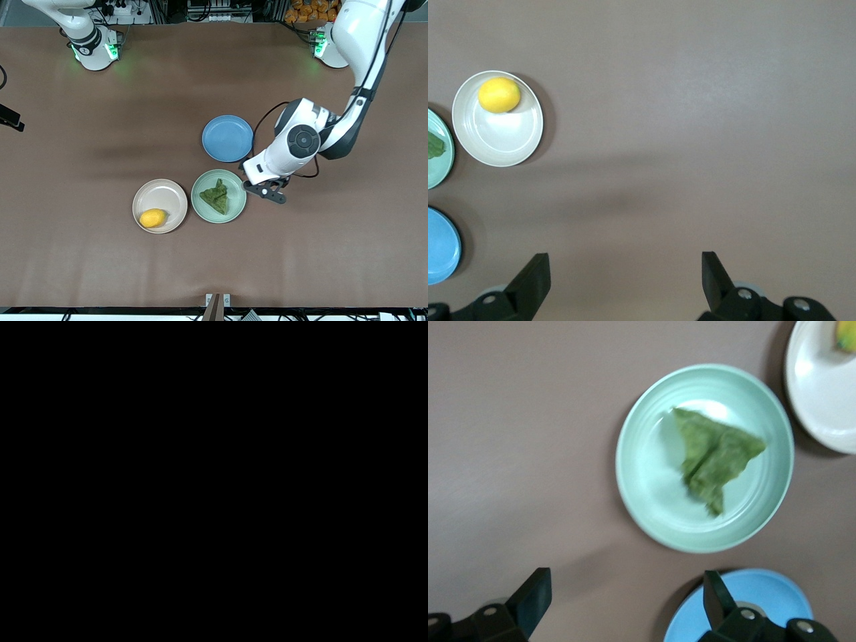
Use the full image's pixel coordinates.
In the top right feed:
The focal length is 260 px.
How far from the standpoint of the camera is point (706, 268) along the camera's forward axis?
0.136m

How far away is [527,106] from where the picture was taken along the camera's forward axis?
529 millimetres

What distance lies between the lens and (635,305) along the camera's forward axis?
1.898 ft

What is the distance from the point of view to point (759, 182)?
1.716ft

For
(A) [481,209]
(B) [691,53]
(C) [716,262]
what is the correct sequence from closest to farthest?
1. (C) [716,262]
2. (B) [691,53]
3. (A) [481,209]

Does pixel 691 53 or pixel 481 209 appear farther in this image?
pixel 481 209

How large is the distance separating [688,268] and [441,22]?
0.732 m

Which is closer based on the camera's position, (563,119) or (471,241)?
(563,119)

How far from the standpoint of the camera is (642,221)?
1.818 feet

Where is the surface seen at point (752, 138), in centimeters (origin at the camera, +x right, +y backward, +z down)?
(21.6, -51.4, -4.5)

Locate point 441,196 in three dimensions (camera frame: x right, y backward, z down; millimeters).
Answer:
(-465, -590, 80)

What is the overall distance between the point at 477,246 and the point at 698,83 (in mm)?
616

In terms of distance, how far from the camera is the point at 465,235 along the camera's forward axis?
0.598m

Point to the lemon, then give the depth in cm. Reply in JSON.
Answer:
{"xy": [499, 94], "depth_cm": 47.9}

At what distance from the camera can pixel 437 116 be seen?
53.8 cm

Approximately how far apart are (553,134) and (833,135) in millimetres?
562

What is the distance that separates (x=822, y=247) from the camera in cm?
52.7

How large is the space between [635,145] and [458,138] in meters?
0.366
